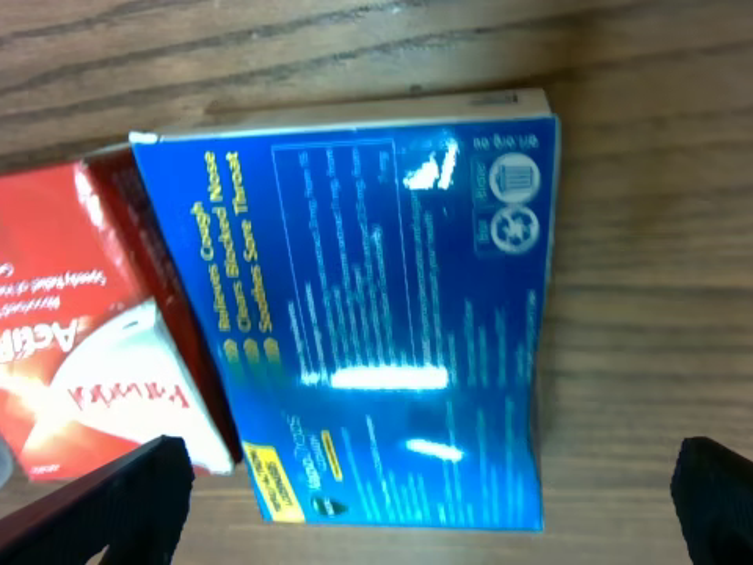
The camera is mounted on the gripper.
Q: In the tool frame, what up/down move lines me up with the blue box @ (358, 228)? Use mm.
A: Up 39mm.
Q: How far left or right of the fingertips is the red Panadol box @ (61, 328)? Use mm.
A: Left 89mm.
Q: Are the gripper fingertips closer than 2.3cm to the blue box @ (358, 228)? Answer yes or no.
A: No.
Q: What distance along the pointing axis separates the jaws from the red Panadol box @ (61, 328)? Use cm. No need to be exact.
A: 4cm.
